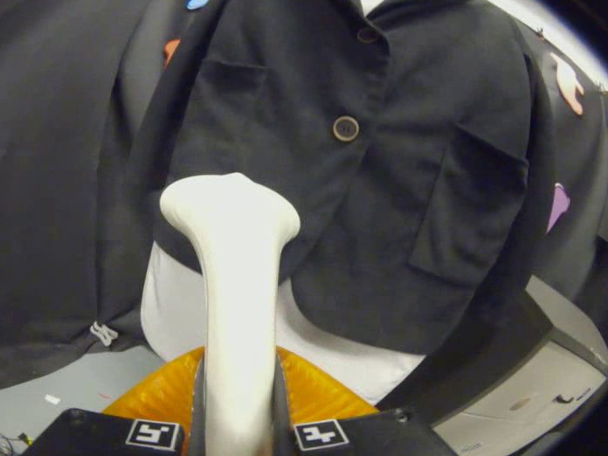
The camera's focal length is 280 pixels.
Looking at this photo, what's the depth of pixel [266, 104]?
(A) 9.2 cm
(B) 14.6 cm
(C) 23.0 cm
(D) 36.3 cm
(C)
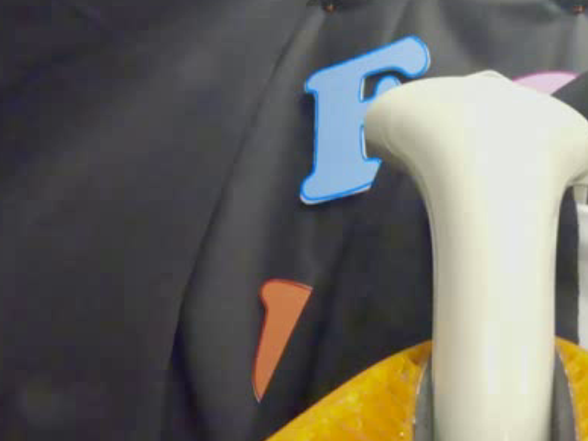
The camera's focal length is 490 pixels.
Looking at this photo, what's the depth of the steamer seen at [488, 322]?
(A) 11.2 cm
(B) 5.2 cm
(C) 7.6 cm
(A)
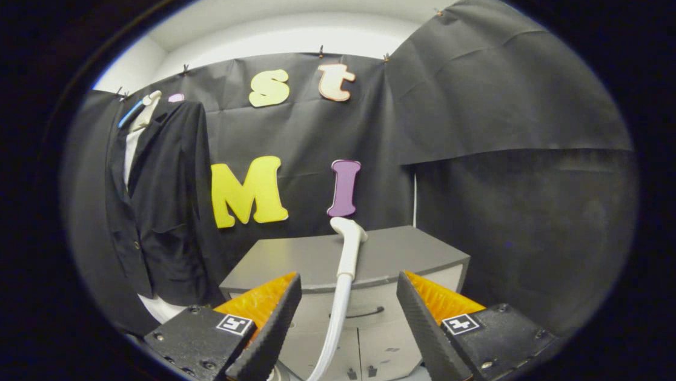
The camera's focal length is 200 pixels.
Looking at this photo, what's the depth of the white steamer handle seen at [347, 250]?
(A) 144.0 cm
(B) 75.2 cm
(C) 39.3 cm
(C)
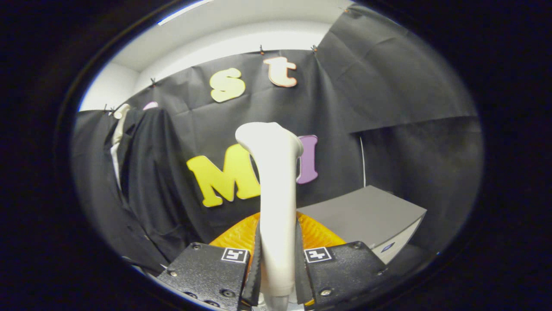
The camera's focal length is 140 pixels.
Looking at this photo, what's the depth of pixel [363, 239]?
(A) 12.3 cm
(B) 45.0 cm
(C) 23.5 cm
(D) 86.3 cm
(C)
